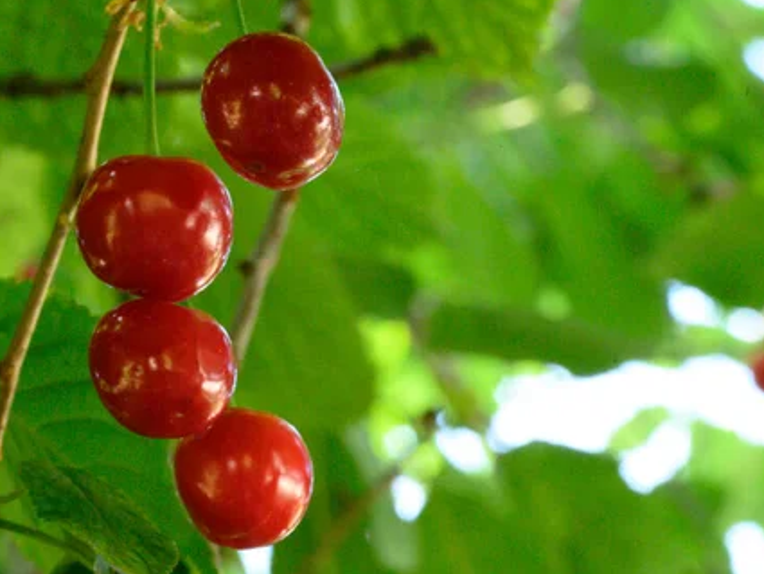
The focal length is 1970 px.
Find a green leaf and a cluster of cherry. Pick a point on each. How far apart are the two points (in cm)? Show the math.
Green leaf: pixel (38, 405), depth ~ 28.3 cm
Cluster of cherry: pixel (182, 260), depth ~ 24.6 cm
Offset across the image ~ 3.0 cm
Depth offset = 28.3 - 24.6 = 3.7 cm
Total distance = sqrt(offset across the image**2 + depth offset**2) = sqrt(3.0**2 + 3.7**2) = 4.8 cm
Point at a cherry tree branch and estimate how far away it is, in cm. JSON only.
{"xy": [69, 85], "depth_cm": 37.2}
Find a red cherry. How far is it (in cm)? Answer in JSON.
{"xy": [272, 110], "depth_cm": 24.2}
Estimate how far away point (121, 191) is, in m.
0.242
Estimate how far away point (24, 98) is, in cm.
38.2
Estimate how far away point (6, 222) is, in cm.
51.3
